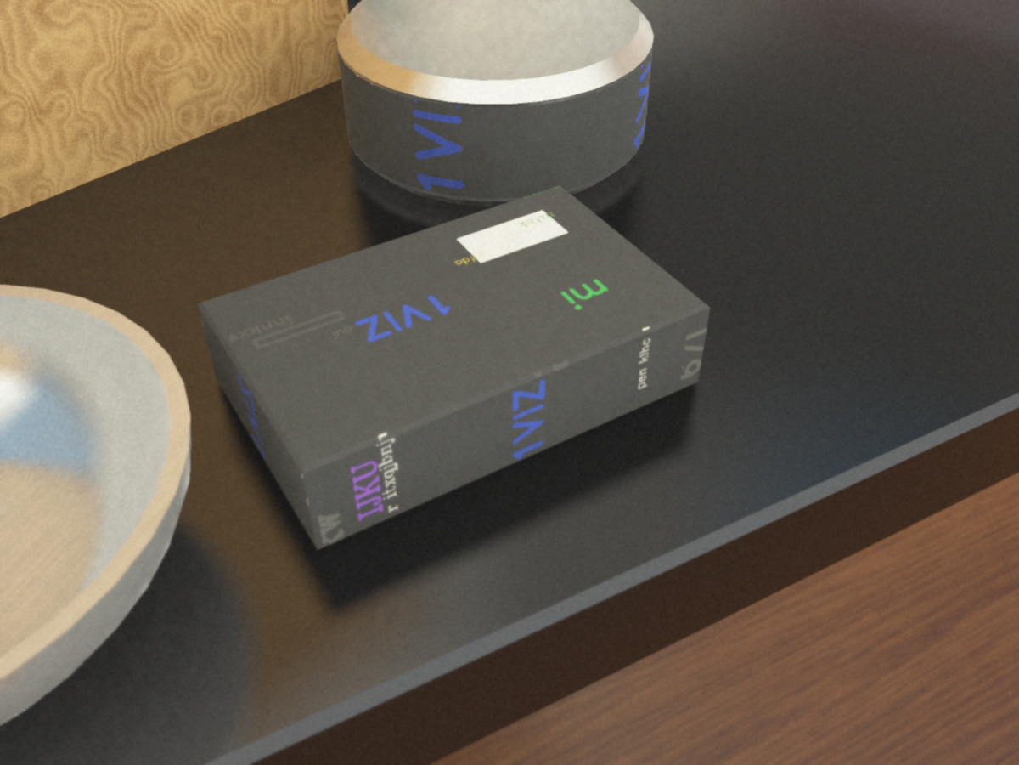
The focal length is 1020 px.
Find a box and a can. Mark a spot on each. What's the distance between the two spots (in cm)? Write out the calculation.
Box: pixel (447, 355), depth ≈ 19.0 cm
Can: pixel (494, 93), depth ≈ 24.5 cm
Offset in the image plane ≈ 6.4 cm
Depth offset = 24.5 - 19.0 = 5.5 cm
Distance = sqrt(offset in the image plane^2 + depth offset^2) = sqrt(6.4^2 + 5.5^2) = 8.4 cm
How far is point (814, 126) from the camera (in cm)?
30.1
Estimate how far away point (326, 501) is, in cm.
17.6
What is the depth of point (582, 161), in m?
0.26
